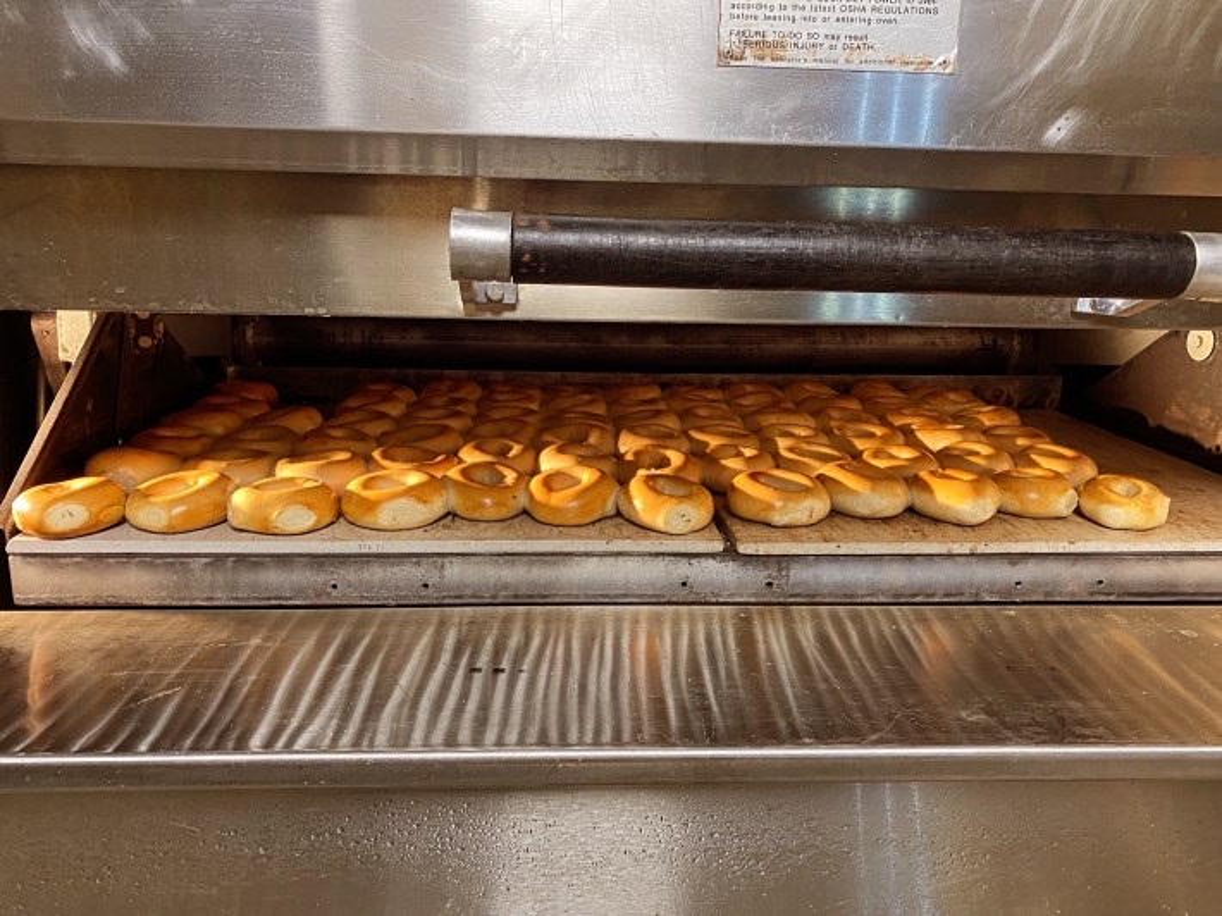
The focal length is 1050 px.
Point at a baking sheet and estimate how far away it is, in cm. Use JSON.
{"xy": [391, 541], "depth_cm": 99.4}
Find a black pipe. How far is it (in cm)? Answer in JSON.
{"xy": [847, 257], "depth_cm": 79.9}
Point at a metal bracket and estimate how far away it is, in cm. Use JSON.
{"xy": [1112, 307], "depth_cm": 93.2}
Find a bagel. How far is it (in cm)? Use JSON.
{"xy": [69, 507], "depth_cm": 97.3}
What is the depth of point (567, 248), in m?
0.79
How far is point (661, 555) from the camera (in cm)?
99.9
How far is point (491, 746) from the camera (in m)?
0.80
